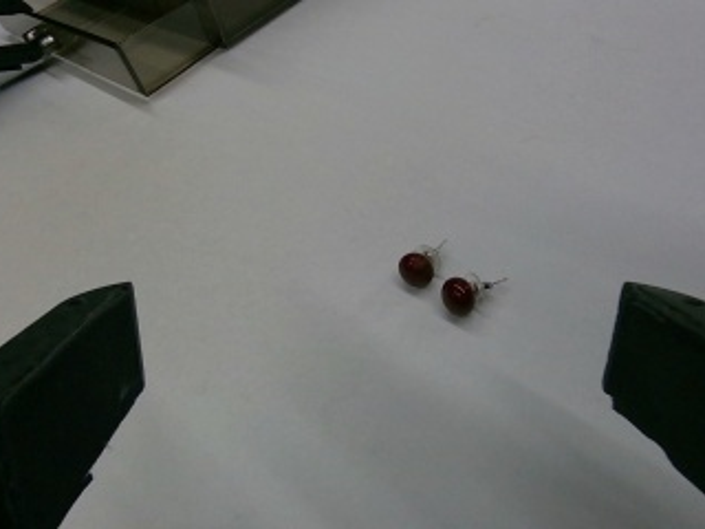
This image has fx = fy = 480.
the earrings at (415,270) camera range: 149 mm.
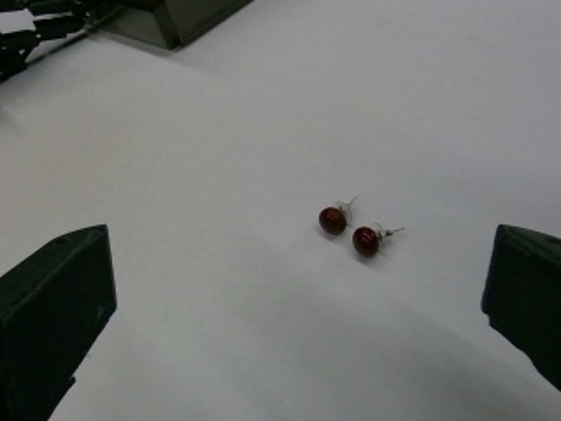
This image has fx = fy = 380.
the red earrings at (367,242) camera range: 141 mm.
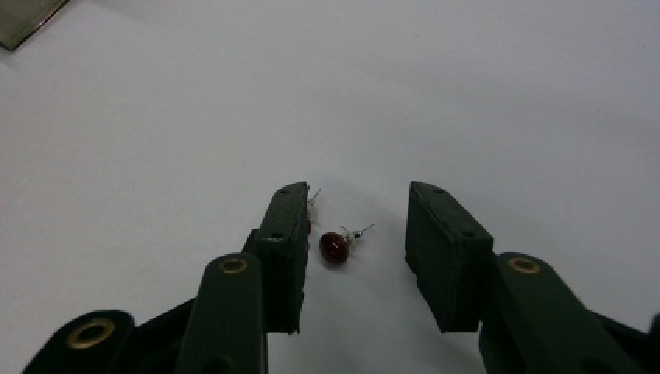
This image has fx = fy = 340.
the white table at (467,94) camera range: 145 mm.
